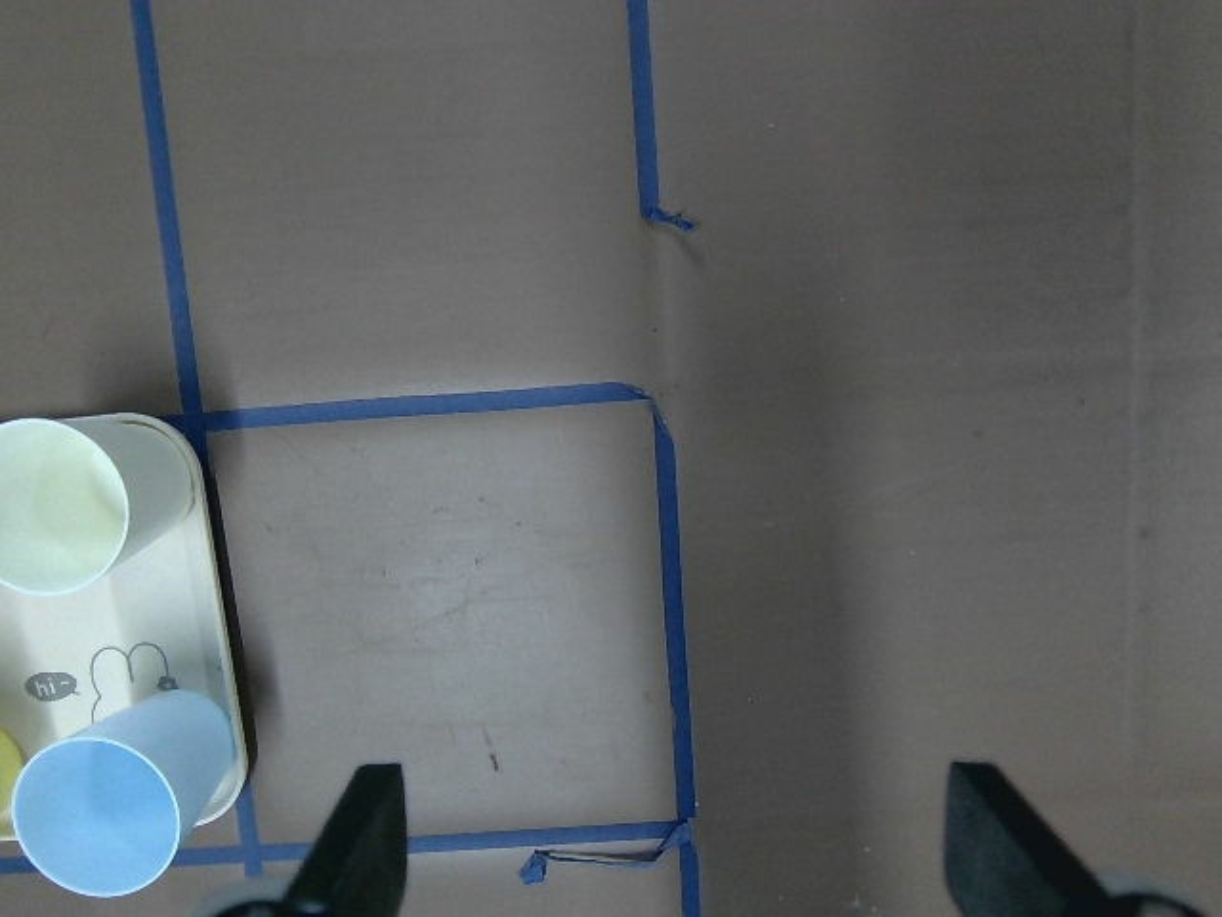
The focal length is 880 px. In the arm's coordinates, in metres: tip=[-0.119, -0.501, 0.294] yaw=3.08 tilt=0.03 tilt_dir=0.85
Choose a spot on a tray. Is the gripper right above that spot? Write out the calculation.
Tray: pixel (90, 650)
Going straight down, the gripper lands at: (649, 500)
Offset right in the image ≈ -0.299 m
Offset up in the image ≈ -0.079 m
Image right, in the arm's axes = (cos(yaw), sin(yaw)) = (cos(3.08), sin(3.08)) = (-0.998, 0.062)
Image up, in the arm's axes = (-sin(yaw), cos(yaw)) = (-0.062, -0.998)
Move = offset right × image right + offset up × image up = -0.299 × (-0.998, 0.062) + (-0.079) × (-0.062, -0.998) = (0.303, 0.060) m
New position = tip + move = (-0.119, -0.501) + (0.303, 0.060) = (0.184, -0.441) m
Distance to move = √(0.303² + 0.060²) = 0.309 m
Lined up (within 0.02 m)? 0.309 ≥ 0.02, so no
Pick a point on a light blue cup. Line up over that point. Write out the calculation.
Light blue cup: pixel (107, 801)
Going straight down, the gripper lands at: (649, 500)
Offset right in the image ≈ -0.273 m
Offset up in the image ≈ -0.144 m
Image right, in the arm's axes = (cos(yaw), sin(yaw)) = (cos(3.08), sin(3.08)) = (-0.998, 0.062)
Image up, in the arm's axes = (-sin(yaw), cos(yaw)) = (-0.062, -0.998)
Move = offset right × image right + offset up × image up = -0.273 × (-0.998, 0.062) + (-0.144) × (-0.062, -0.998) = (0.281, 0.127) m
New position = tip + move = (-0.119, -0.501) + (0.281, 0.127) = (0.162, -0.374) m
Distance to move = √(0.281² + 0.127²) = 0.308 m
Lined up to begin with (within 0.02 m)? 0.308 ≥ 0.02, so no
